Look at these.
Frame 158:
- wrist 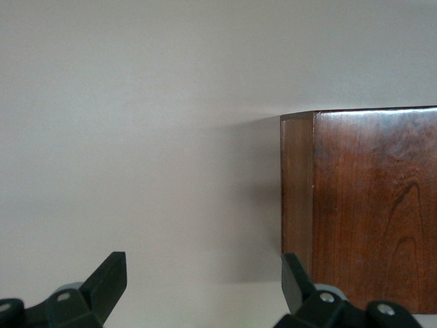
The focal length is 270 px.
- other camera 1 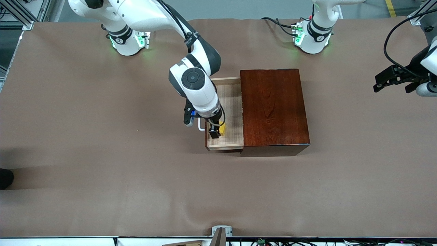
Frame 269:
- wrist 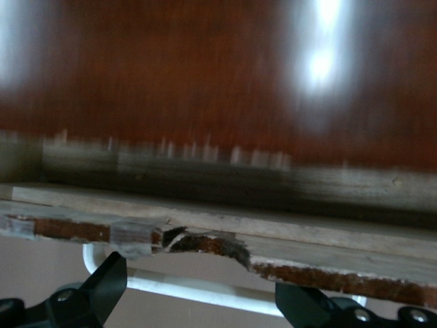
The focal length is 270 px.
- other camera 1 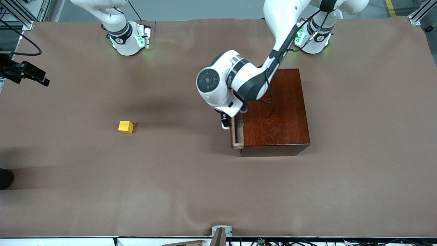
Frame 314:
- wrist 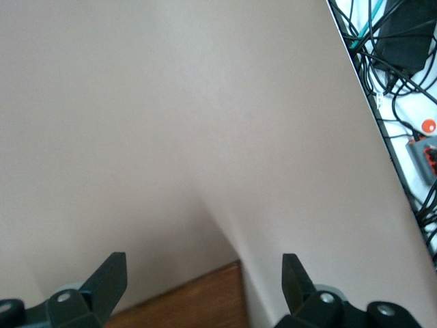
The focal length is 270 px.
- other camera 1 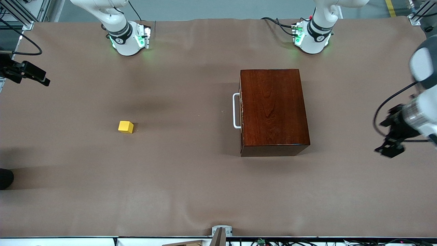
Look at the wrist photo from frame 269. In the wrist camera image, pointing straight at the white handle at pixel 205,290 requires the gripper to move down.
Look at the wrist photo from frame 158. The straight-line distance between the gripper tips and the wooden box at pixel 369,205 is 34.2 centimetres.
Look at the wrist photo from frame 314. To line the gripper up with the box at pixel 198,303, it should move 2.6 centimetres to the left and 19.0 centimetres down.
